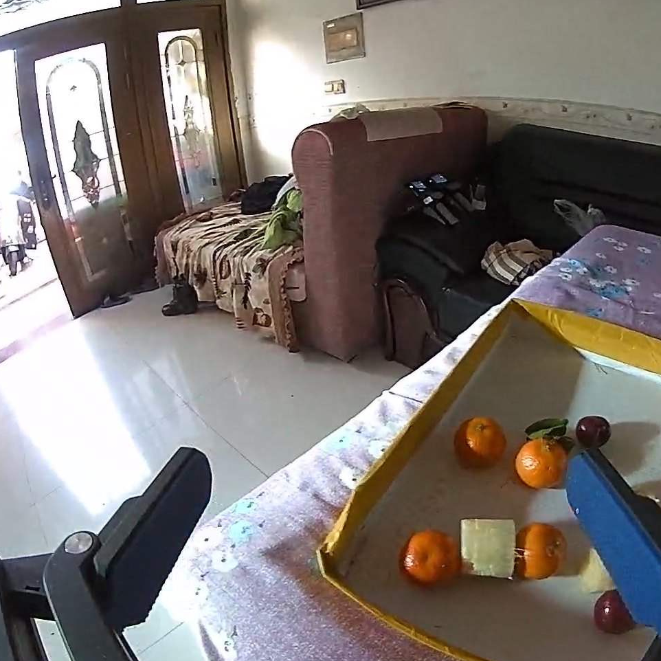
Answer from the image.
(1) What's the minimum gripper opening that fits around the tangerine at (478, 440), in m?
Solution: 0.037
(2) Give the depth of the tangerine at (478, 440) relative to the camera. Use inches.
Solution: 11.1
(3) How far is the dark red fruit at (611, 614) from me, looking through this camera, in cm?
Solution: 16.9
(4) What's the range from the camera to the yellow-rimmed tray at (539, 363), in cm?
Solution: 38.8
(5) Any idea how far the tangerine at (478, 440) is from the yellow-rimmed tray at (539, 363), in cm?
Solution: 14.2
